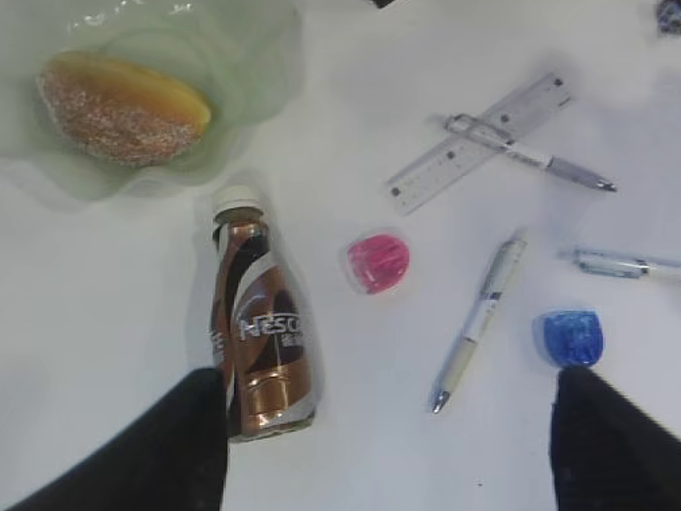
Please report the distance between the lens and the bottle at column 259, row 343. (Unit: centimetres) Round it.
40
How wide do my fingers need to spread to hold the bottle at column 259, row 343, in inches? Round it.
2
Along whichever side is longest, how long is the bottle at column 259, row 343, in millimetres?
164
